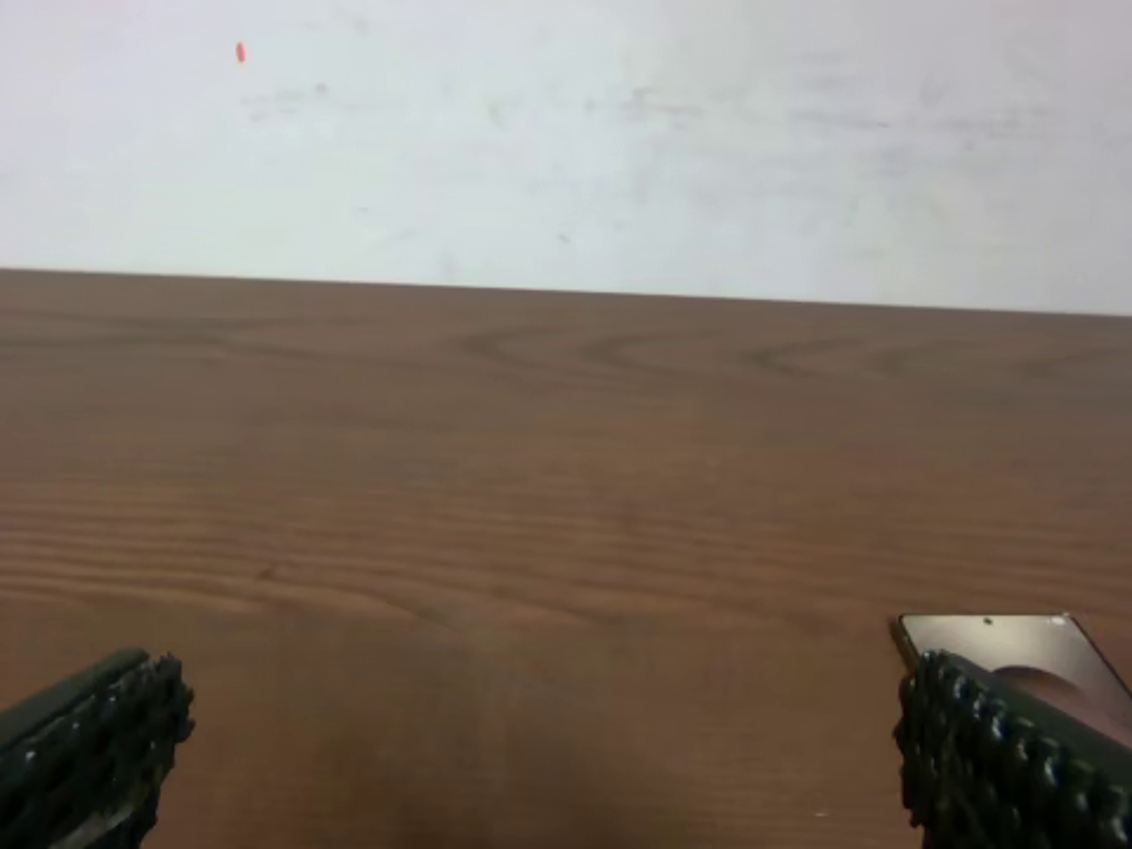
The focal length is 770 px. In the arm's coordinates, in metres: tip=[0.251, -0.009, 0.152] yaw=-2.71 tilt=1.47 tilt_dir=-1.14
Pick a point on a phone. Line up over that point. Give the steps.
Phone: at (998, 637)
Spot straight below the gripper: below the image
Error right in the image ~ 0.198 m
Error up in the image ~ 0.161 m
Image right, in the arm's axes = (cos(yaw), sin(yaw)) = (cos(-2.71), sin(-2.71)) = (-0.908, -0.418)
Image up, in the arm's axes = (-sin(yaw), cos(yaw)) = (0.418, -0.908)
Move = error right * image right + error up * image up = 0.198 * (-0.908, -0.418) + 0.161 * (0.418, -0.908) = (-0.112, -0.229) m
Goal = tip + move = (0.251, -0.009) + (-0.112, -0.229) = (0.139, -0.238) m
Distance to move = sqrt((-0.112)**2 + (-0.229)**2) = 0.255 m
Already lined up (within 0.02 m)? 0.255 >= 0.02, so no
